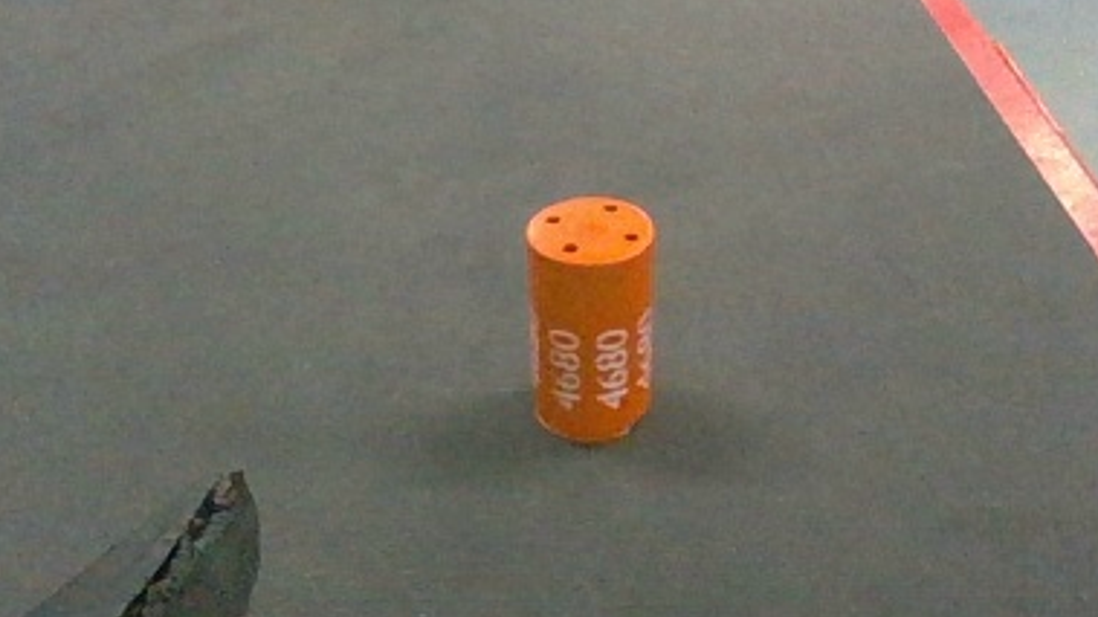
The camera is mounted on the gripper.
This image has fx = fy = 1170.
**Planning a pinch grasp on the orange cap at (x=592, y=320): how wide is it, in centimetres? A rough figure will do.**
Roughly 4 centimetres.

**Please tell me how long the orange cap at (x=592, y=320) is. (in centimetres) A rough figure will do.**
Estimated 9 centimetres.

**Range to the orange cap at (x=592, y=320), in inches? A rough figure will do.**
Approximately 16 inches.

